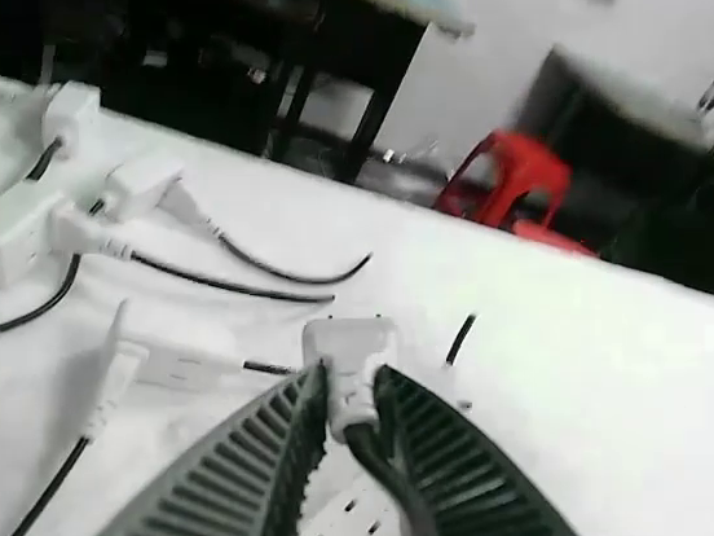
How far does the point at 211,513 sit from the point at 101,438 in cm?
15.0

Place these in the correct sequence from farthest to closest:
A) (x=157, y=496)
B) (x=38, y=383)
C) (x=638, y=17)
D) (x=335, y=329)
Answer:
(x=638, y=17)
(x=38, y=383)
(x=335, y=329)
(x=157, y=496)

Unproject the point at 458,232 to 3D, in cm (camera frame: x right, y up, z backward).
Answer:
(7.4, 2.6, -42.7)

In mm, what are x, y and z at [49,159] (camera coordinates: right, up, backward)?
(-155, 54, -297)

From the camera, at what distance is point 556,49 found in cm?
167.4

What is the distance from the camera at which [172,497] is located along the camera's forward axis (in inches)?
3.51

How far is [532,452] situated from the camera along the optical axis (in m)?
0.30

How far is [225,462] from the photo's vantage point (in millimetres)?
96

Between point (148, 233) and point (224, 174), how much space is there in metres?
0.08

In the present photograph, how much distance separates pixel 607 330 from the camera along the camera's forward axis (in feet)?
1.36

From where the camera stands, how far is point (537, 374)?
346mm

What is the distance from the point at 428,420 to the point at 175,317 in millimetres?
168

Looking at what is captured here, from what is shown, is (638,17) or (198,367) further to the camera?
(638,17)

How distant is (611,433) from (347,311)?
167 millimetres

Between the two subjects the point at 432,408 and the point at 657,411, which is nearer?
the point at 432,408

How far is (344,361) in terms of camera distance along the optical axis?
130mm

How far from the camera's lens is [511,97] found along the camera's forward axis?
176.6 centimetres

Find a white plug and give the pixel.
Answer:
[347,345]
